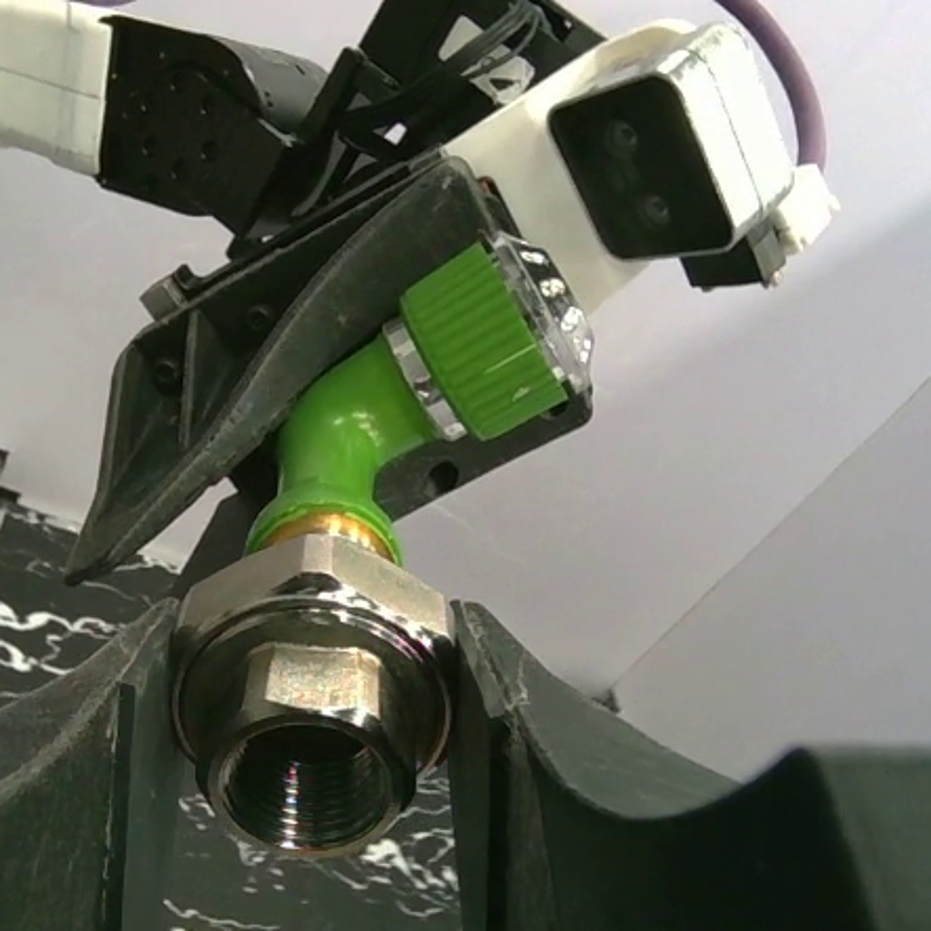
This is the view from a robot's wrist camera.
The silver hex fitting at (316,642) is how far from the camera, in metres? 0.118
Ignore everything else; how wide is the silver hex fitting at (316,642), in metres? 0.037
